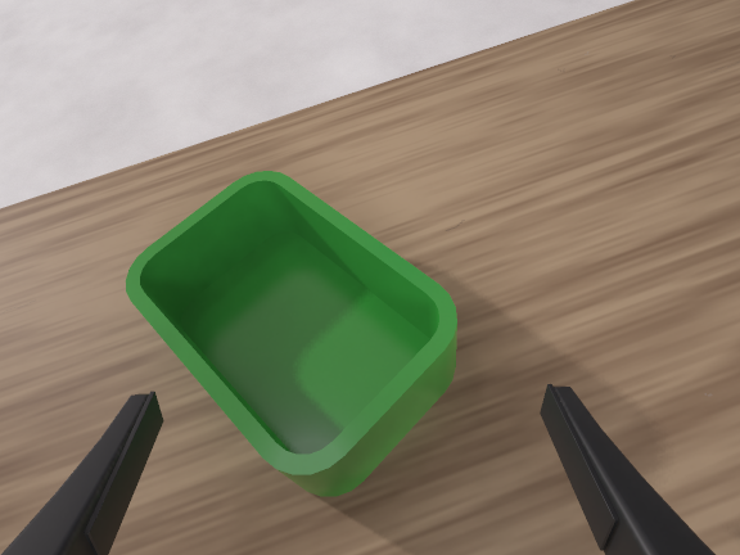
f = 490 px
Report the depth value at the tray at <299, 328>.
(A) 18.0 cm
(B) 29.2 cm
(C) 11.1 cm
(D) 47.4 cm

(A) 18.0 cm

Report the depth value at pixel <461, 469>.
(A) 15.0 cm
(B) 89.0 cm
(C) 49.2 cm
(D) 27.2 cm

(A) 15.0 cm

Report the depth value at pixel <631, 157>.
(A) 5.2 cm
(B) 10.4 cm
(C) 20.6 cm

(C) 20.6 cm

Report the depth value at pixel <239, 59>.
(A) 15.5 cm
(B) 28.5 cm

(B) 28.5 cm

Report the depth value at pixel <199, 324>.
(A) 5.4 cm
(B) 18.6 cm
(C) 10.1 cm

(B) 18.6 cm

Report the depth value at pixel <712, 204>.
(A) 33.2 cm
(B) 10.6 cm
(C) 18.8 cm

(C) 18.8 cm

